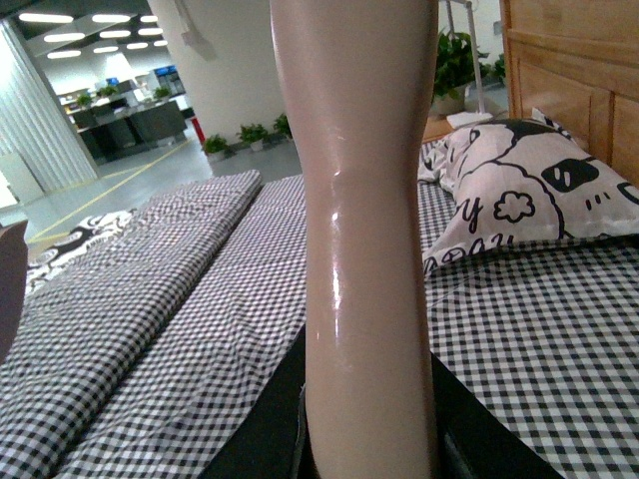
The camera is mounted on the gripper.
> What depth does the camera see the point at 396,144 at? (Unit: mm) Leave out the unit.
80
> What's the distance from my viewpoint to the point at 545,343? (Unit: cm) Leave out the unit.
58.5
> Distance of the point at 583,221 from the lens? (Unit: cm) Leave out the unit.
67.3
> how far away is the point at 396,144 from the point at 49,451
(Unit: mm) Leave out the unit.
809
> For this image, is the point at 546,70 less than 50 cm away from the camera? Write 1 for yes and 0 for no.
0
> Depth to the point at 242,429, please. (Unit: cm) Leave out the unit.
6.2
